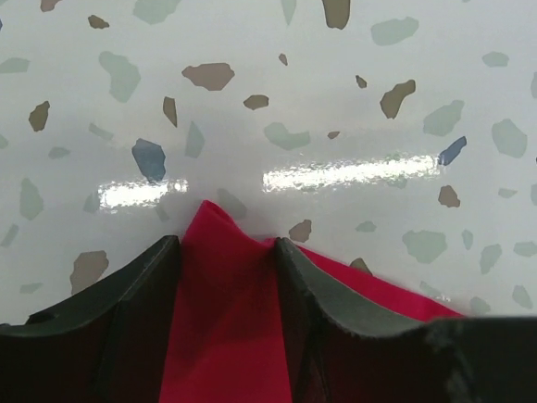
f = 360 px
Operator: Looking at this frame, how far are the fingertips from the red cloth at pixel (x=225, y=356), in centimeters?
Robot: Estimated at 4.7 cm.
